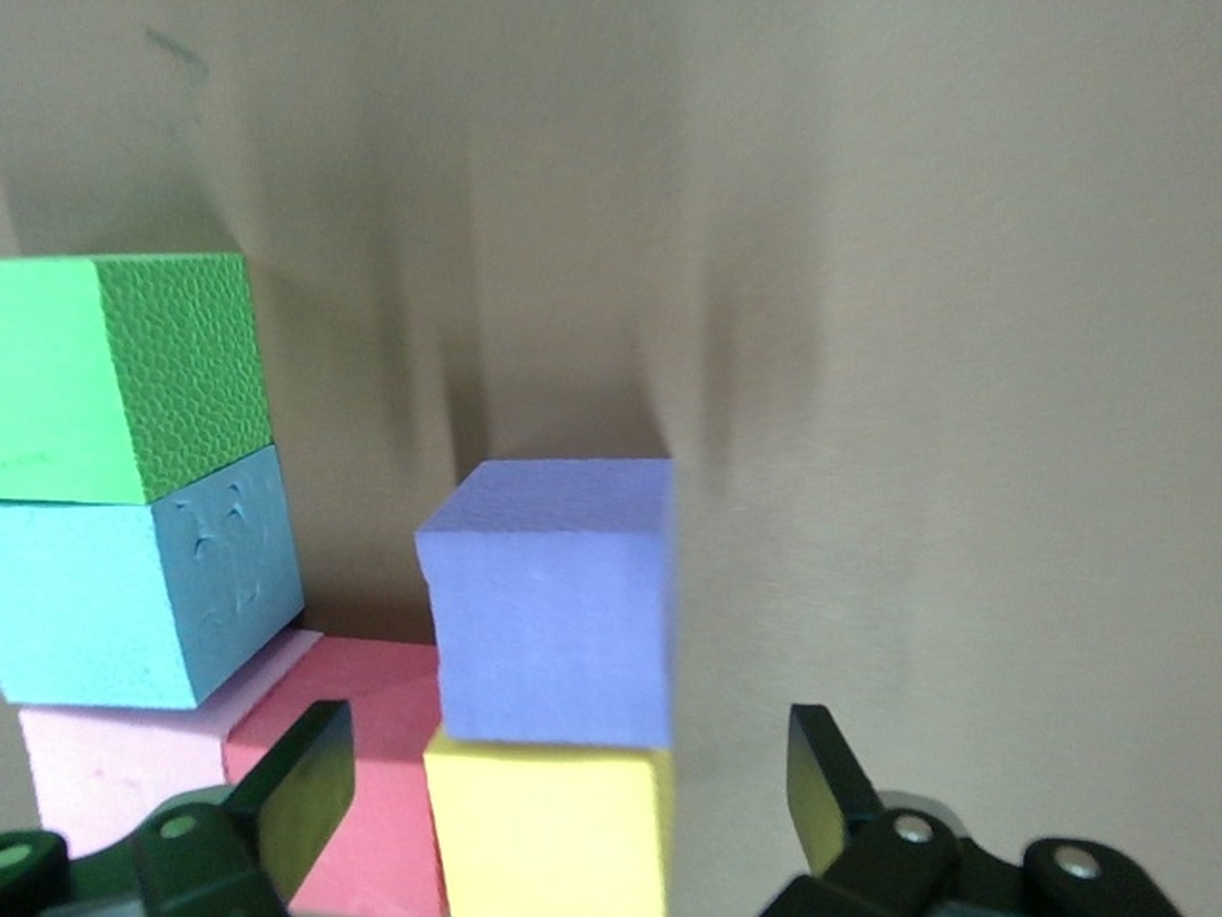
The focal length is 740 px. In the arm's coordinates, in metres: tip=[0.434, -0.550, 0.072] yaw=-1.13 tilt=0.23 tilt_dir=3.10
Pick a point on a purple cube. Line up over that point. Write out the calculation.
Purple cube: at (550, 598)
Spot straight below the gripper: (584, 694)
Offset right in the picture ≈ -0.008 m
Offset up in the picture ≈ 0.026 m
Picture right, in the arm's axes = (cos(yaw), sin(yaw)) = (cos(-1.13), sin(-1.13)) = (0.427, -0.904)
Picture up, in the arm's axes = (-sin(yaw), cos(yaw)) = (0.904, 0.427)
Move = offset right × picture right + offset up × picture up = -0.008 × (0.427, -0.904) + 0.026 × (0.904, 0.427) = (0.020, 0.018) m
Target = tip + move = (0.434, -0.550) + (0.020, 0.018) = (0.454, -0.532) m
Length of the move = √(0.020² + 0.018²) = 0.027 m
Already lined up (within 0.02 m)? 0.027 ≥ 0.02, so no
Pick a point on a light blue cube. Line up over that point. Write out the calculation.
Light blue cube: at (144, 572)
Spot straight below the gripper: (584, 694)
Offset right in the picture ≈ -0.115 m
Offset up in the picture ≈ 0.028 m
Picture right, in the arm's axes = (cos(yaw), sin(yaw)) = (cos(-1.13), sin(-1.13)) = (0.427, -0.904)
Picture up, in the arm's axes = (-sin(yaw), cos(yaw)) = (0.904, 0.427)
Move = offset right × picture right + offset up × picture up = -0.115 × (0.427, -0.904) + 0.028 × (0.904, 0.427) = (-0.024, 0.116) m
Target = tip + move = (0.434, -0.550) + (-0.024, 0.116) = (0.410, -0.434) m
Length of the move = √((-0.024)² + 0.116²) = 0.118 m
Already lined up (within 0.02 m)? 0.118 ≥ 0.02, so no
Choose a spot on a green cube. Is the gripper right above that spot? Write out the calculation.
Green cube: at (125, 373)
Spot straight below the gripper: (584, 694)
Offset right in the picture ≈ -0.111 m
Offset up in the picture ≈ 0.079 m
Picture right, in the arm's axes = (cos(yaw), sin(yaw)) = (cos(-1.13), sin(-1.13)) = (0.427, -0.904)
Picture up, in the arm's axes = (-sin(yaw), cos(yaw)) = (0.904, 0.427)
Move = offset right × picture right + offset up × picture up = -0.111 × (0.427, -0.904) + 0.079 × (0.904, 0.427) = (0.024, 0.134) m
Target = tip + move = (0.434, -0.550) + (0.024, 0.134) = (0.458, -0.416) m
Length of the move = √(0.024² + 0.134²) = 0.136 m
Lined up (within 0.02 m)? 0.136 ≥ 0.02, so no
